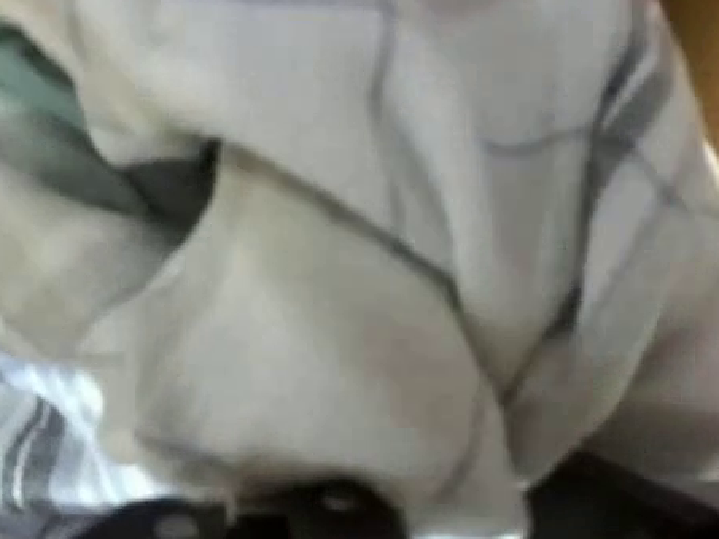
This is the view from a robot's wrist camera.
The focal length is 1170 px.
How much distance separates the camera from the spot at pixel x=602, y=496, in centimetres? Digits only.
13.3
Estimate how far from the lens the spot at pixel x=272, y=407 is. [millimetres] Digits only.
132
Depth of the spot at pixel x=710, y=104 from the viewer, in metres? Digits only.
0.784
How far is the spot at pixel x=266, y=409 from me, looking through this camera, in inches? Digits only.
5.2
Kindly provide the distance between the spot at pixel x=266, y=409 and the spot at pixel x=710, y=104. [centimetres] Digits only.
70.0
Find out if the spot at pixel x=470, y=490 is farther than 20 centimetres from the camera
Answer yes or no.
No.
